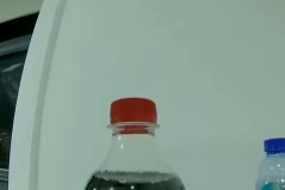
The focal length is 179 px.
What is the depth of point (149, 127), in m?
0.098
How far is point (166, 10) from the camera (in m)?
0.570
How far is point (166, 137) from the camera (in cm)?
47.6
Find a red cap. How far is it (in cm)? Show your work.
Location: (134, 112)
Edges: (111, 111), (155, 111)
Size in the image = 155 - 111 = 44 px
Real size ≈ 2.5 cm
Depth = focal length * real size / size in the image = 179 * 2.5 / 44 = 10.2 cm
